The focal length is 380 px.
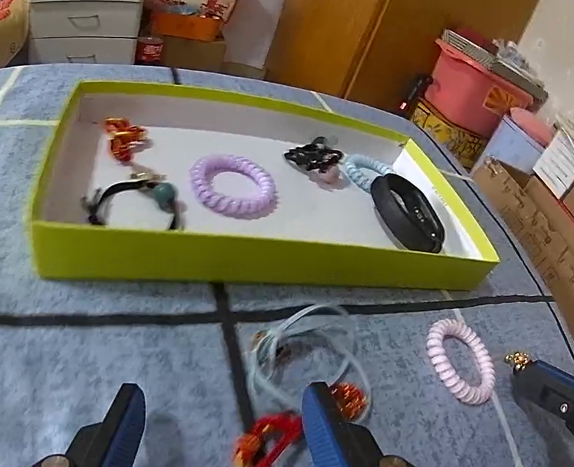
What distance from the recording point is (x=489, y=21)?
0.944 metres

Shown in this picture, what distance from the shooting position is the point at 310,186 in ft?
0.844

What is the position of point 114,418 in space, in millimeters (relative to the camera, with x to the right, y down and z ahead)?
(-44, 48, 82)

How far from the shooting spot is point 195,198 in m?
0.207

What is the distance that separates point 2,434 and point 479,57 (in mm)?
1142

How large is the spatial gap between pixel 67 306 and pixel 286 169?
0.569ft

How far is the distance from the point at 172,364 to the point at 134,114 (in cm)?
18.5

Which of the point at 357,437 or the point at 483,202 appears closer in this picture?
the point at 357,437

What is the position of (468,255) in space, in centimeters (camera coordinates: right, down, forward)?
(13.6, 1.1, 25.8)

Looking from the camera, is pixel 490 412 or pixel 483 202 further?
pixel 483 202

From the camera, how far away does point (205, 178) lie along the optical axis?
21.6cm

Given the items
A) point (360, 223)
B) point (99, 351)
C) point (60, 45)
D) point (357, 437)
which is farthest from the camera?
point (60, 45)

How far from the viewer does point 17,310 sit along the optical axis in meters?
0.122

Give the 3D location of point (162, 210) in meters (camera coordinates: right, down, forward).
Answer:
(-0.065, -0.013, 0.191)

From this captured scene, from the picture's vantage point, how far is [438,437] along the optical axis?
0.505 ft

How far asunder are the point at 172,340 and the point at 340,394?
0.073 meters

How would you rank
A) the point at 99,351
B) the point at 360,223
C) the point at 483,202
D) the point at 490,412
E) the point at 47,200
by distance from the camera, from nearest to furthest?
1. the point at 99,351
2. the point at 47,200
3. the point at 490,412
4. the point at 360,223
5. the point at 483,202

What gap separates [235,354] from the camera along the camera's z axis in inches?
5.84

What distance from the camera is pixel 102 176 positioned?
0.197 meters

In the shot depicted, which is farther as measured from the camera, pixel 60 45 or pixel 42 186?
pixel 60 45

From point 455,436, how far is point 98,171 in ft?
0.795

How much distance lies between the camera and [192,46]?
4.525ft

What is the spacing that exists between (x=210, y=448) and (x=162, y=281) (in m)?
0.077
